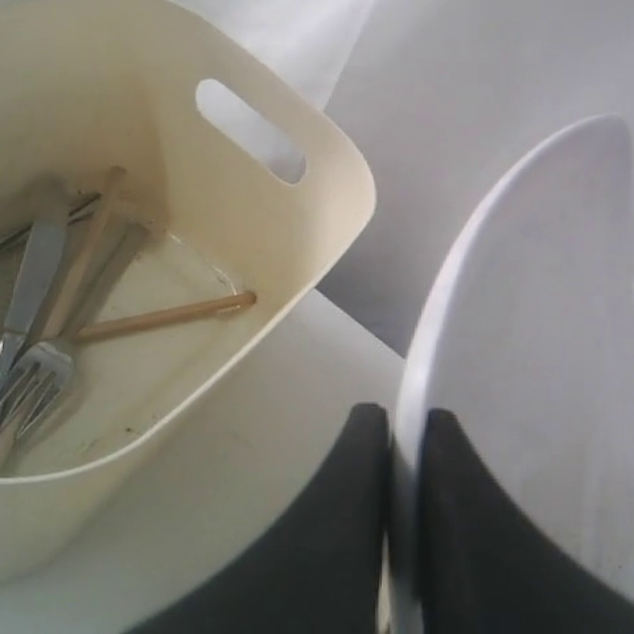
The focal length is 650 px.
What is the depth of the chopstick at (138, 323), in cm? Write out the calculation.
Actual size: about 11.1 cm
Edge pixels: (72, 338), (257, 298)
Size in the image = sqrt((257 - 72)^2 + (338 - 298)^2) = 189 px
Depth = focal length * actual size / size in the image = 650 * 11.1 / 189 = 38.2 cm
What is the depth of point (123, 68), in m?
0.356
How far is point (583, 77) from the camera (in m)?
0.368
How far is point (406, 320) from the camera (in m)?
0.505
